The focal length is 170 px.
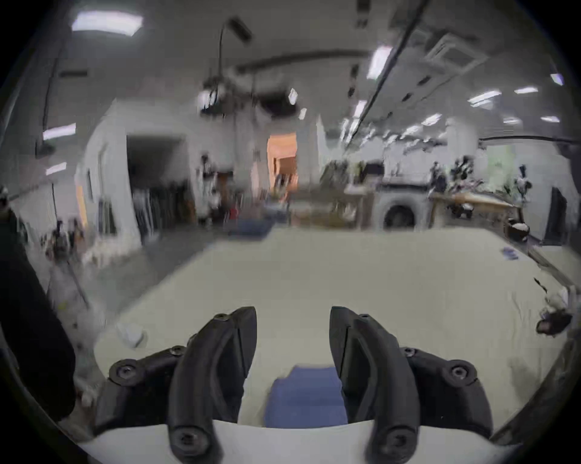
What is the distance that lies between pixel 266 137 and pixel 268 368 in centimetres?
712.8

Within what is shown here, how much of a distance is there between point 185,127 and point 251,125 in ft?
8.532

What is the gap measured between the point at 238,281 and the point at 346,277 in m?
0.393

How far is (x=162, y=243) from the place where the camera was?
2.883 meters

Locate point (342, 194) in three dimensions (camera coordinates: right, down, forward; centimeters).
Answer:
(50.1, -37.2, 158.9)

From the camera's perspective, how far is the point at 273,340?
36.2 cm

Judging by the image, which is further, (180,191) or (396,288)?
(180,191)

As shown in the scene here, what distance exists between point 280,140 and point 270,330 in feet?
22.707

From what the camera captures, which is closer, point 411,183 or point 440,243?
point 440,243

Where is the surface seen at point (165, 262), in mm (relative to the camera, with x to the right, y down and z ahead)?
(-1875, 453, 2128)

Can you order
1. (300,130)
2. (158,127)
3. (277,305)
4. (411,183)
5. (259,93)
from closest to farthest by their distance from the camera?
(277,305)
(411,183)
(158,127)
(259,93)
(300,130)

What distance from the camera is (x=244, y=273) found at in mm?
645

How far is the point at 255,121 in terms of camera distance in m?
5.729

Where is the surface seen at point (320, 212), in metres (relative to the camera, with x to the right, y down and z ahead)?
(0.376, -0.259, 2.162)

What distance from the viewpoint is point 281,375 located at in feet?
0.898

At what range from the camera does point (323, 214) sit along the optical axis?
2.037m

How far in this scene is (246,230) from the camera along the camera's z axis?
1032 mm

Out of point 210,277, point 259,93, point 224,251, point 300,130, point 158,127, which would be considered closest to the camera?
point 210,277

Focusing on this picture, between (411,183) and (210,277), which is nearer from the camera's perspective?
(210,277)

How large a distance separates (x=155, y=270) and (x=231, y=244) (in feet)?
6.488

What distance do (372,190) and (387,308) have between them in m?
1.310

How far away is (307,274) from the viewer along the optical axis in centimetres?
62.5

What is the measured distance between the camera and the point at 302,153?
603.6cm
